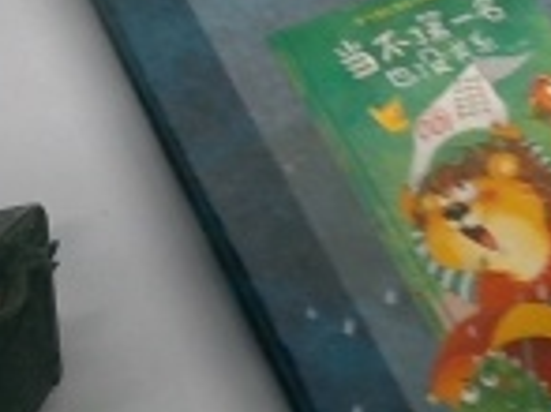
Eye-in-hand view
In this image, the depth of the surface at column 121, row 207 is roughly 4.5 inches.
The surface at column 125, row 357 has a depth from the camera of 4.1 inches.
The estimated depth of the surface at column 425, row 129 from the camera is 4.7 inches.
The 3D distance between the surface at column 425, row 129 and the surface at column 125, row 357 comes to 2.1 inches.
